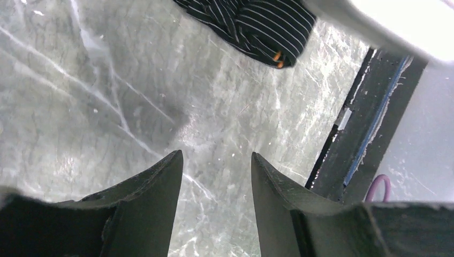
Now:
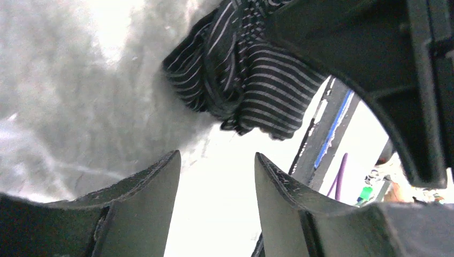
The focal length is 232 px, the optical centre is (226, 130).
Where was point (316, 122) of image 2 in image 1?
[339, 129]
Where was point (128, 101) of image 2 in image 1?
[166, 48]
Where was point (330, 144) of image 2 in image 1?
[361, 162]
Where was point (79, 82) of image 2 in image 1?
[139, 27]
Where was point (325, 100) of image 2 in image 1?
[348, 108]
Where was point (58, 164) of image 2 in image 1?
[116, 75]
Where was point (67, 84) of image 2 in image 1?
[132, 26]
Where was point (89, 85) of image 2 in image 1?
[144, 30]
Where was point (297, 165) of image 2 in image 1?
[320, 172]
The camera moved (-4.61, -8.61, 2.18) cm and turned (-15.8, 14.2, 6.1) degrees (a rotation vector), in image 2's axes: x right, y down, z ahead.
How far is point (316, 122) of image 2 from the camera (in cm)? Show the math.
In image 1: (339, 129)
Lens distortion: small
With the camera's turn undone = (339, 129) rotated by (15.8, -14.2, -6.1) degrees = (273, 57)
Shift in y = 57 - 122 = -65 px
Pixels from centre = 57 - 130 = -73 px
Depth = (focal length * move down - pixels from centre * move ahead) / shift = (232 * (-8.61) - (-73) * 2.18) / (-65) = (-1997.52 - (-159.14)) / (-65) = -1838.38 / (-65) = 28.3 cm
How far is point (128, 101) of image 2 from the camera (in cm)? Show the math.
In image 1: (166, 48)
Lens distortion: small
With the camera's turn undone = (166, 48) rotated by (15.8, -14.2, -6.1) degrees = (67, -37)
Shift in y = -37 - 101 = -138 px
Pixels from centre = -37 - 130 = -167 px
Depth = (focal length * move down - pixels from centre * move ahead) / shift = (232 * (-8.61) - (-167) * 2.18) / (-138) = (-1997.52 - (-364.06)) / (-138) = -1633.46 / (-138) = 11.8 cm
